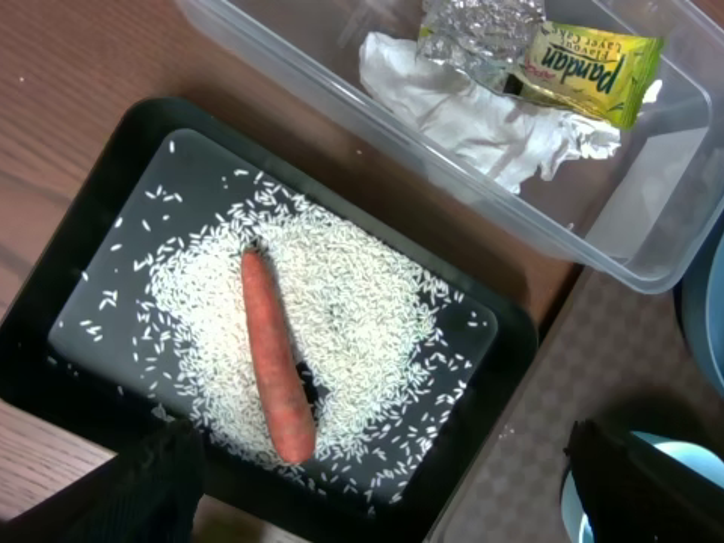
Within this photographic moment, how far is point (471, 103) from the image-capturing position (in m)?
0.28

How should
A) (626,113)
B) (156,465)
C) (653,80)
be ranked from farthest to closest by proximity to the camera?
1. (653,80)
2. (626,113)
3. (156,465)

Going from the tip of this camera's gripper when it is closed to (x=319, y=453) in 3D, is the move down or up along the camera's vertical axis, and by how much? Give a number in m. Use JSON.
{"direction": "down", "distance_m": 0.087}

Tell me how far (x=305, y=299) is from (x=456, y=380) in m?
0.12

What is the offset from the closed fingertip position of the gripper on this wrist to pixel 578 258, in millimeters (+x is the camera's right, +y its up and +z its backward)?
(110, 40, -155)

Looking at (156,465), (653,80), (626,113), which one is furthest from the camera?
(653,80)

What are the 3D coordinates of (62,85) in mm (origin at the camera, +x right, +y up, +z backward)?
(-174, 109, -291)

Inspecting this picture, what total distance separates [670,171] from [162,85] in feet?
1.02

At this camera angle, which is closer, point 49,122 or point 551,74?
point 551,74

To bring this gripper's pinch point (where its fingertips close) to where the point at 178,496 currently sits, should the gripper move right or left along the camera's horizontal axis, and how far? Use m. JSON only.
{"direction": "left", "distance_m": 0.036}

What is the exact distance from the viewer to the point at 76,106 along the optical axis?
0.29m

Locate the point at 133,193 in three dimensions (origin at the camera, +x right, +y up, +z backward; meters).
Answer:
(-0.136, 0.046, -0.298)

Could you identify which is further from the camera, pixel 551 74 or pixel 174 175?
pixel 174 175

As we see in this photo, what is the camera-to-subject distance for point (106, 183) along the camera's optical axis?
0.925 feet

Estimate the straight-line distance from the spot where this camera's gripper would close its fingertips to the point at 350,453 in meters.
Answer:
0.25

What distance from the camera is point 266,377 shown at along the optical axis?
0.30 metres

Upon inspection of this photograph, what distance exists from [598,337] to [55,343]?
35.7 cm

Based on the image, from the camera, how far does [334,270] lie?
31.6 cm

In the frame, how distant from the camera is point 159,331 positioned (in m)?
0.31

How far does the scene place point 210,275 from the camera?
1.007ft

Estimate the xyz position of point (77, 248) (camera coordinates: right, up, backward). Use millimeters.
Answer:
(-164, 13, -289)

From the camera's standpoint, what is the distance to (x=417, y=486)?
1.101 feet

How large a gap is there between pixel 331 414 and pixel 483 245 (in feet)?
0.50

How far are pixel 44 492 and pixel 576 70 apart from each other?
0.41 meters

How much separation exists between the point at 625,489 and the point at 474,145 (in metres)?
0.26

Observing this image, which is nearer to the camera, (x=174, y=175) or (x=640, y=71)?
(x=640, y=71)

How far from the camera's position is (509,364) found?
32.1 centimetres
